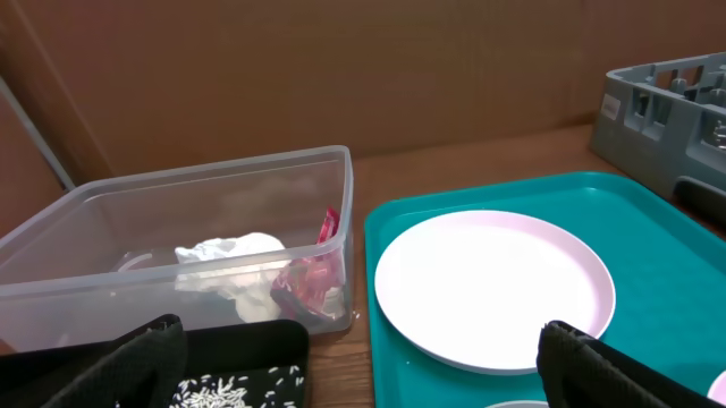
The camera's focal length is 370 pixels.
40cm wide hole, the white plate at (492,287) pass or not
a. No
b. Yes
b

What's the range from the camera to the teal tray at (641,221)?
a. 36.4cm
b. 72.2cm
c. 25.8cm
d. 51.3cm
a

